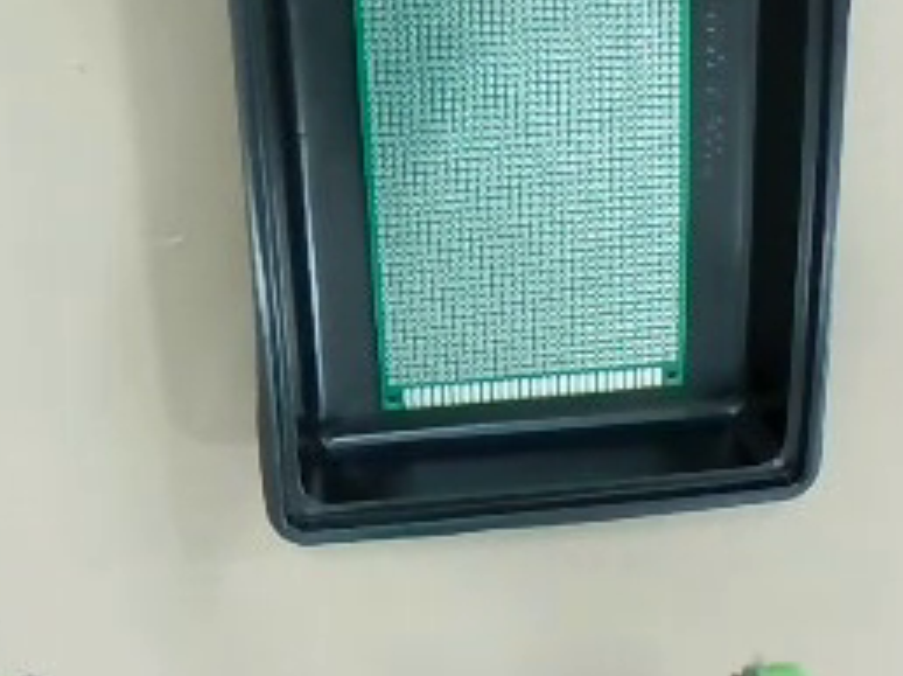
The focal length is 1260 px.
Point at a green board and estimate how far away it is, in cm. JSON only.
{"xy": [526, 169], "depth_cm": 30.1}
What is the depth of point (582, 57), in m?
0.291
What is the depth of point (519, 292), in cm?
31.3
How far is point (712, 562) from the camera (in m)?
0.351
